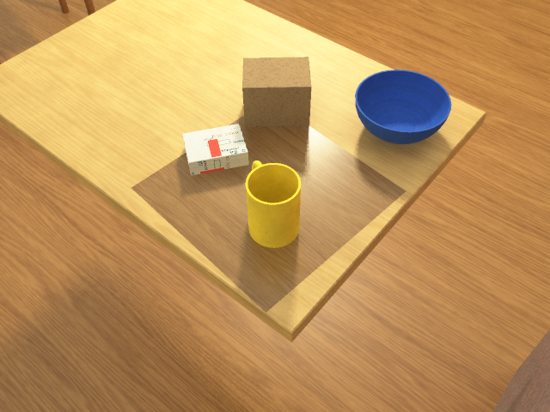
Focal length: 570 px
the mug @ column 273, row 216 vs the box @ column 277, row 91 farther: The box.
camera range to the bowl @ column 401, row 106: 976 mm.
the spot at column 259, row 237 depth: 793 mm.
